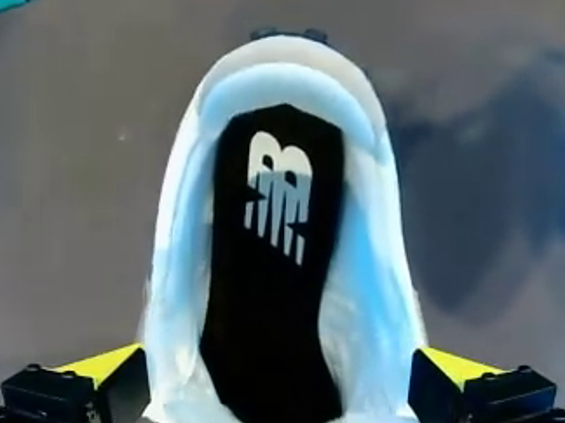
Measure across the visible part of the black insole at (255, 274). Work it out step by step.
Real span: about 5.4 cm
Opposite edges: (212, 274), (327, 275)
Span in the image = sqrt((327 - 212)^2 + (275 - 274)^2) = 115 px
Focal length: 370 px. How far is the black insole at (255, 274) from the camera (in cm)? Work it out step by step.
Depth = focal length * real span / span in the image = 370 * 5.4 / 115 = 17.4 cm
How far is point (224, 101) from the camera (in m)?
0.10
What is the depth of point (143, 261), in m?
0.21
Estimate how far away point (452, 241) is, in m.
0.22
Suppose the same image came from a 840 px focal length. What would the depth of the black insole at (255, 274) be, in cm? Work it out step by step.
Depth = focal length * real span / span in the image = 840 * 5.4 / 115 = 39.4 cm
